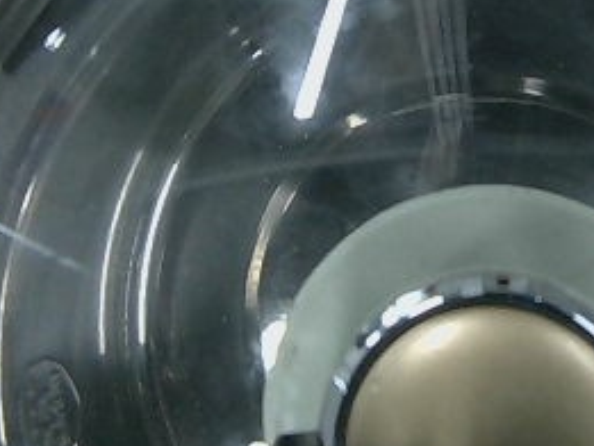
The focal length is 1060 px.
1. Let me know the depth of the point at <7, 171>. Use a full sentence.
In camera coordinates, the point at <7, 171> has a depth of 22.6cm.
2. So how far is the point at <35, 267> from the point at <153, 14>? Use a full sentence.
The direct distance between the point at <35, 267> and the point at <153, 14> works out to 6.0cm.
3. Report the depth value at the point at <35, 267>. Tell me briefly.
The camera is separated from the point at <35, 267> by 23.8cm.
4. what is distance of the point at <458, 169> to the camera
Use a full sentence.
The picture puts the point at <458, 169> at a depth of 27.0cm.
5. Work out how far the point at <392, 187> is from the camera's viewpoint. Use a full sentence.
In this image, the depth of the point at <392, 187> is roughly 28.0cm.
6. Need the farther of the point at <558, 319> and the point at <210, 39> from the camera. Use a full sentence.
Out of the point at <558, 319> and the point at <210, 39>, the one further from the camera is the point at <210, 39>.
